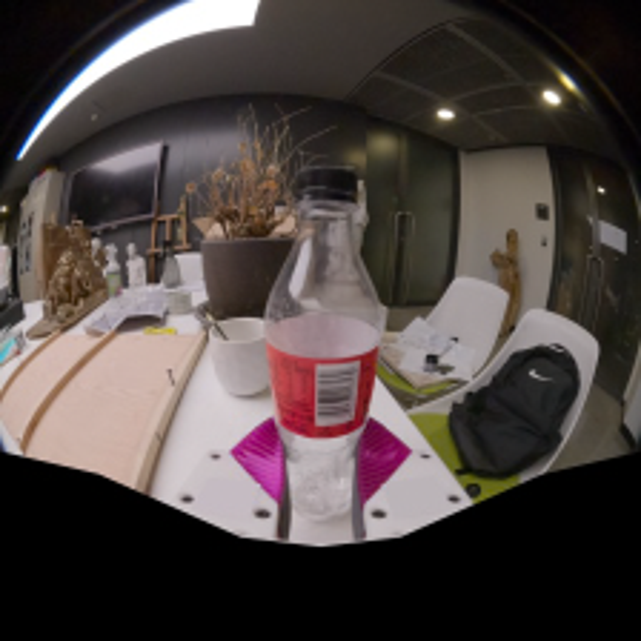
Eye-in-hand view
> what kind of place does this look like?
it looks like an indoor office or studio room with a cluttered work table.
> I'd like the distance from the camera to the point at (193, 422). Measure in inches. Digits only.
10.3
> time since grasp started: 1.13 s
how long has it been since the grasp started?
it's been 1.13 s since the grasp started.
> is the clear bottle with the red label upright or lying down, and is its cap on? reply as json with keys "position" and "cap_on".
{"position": "upright", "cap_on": true}
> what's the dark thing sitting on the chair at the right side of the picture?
a black nike backpack
